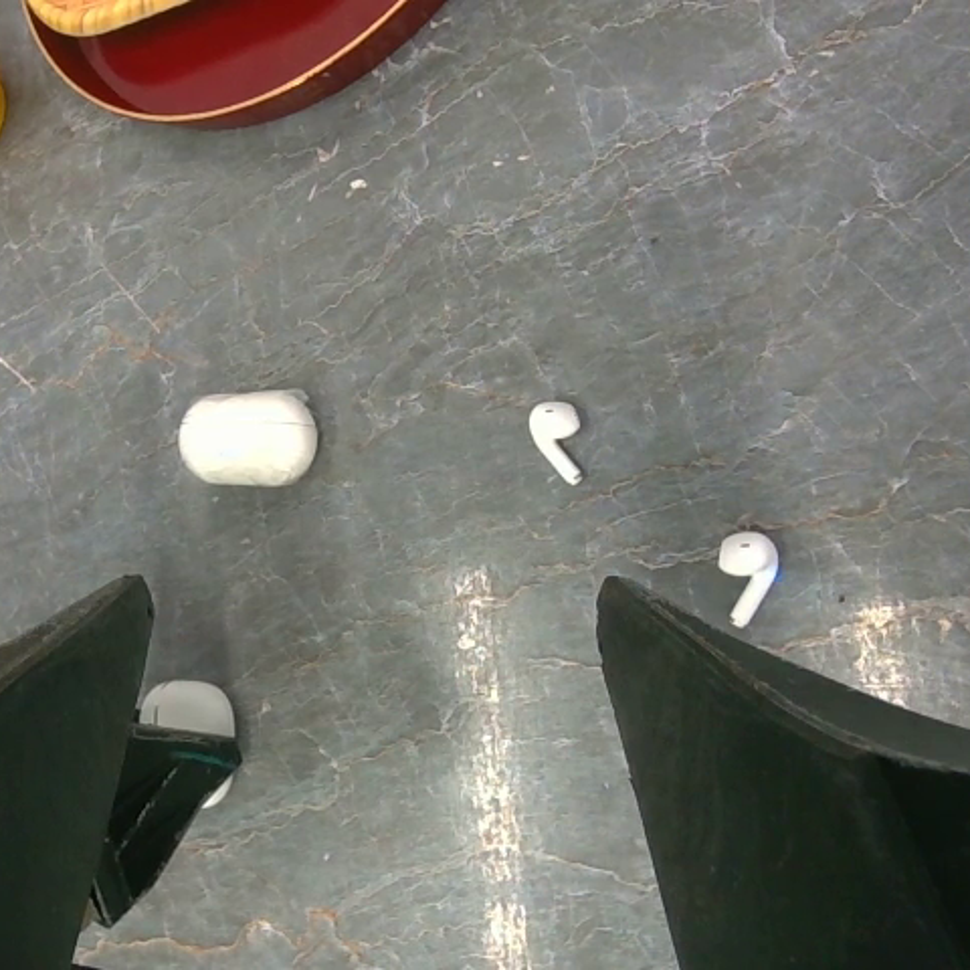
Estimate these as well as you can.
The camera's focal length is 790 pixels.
- Camera distance of the white charging case near (239, 439)?
- I'd estimate 13.2 in.
- need width of the white charging case near (239, 439)
- roughly 1.5 in
- Find the distance between the earbud near (746, 554) and the camera.
- Close to 10.2 in.
